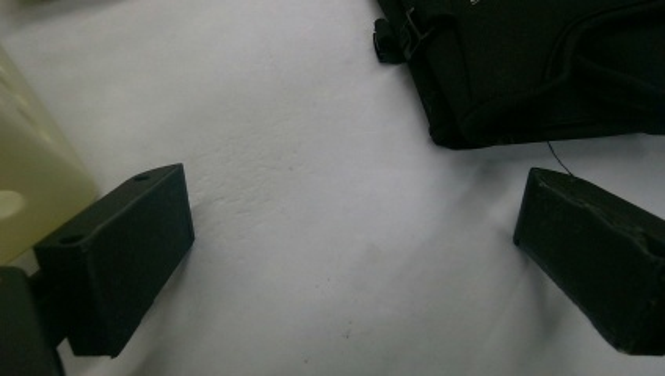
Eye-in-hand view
Q1. What's the distance to the surface at 253,65 from the camera position, in centimeters?
A1. 12.2 centimeters

Q2. What's the distance to the surface at 275,36 from the camera position, in centimeters?
A2. 12.8 centimeters

Q3. What's the distance to the surface at 300,110 from the camera position, in centimeters?
A3. 11.4 centimeters

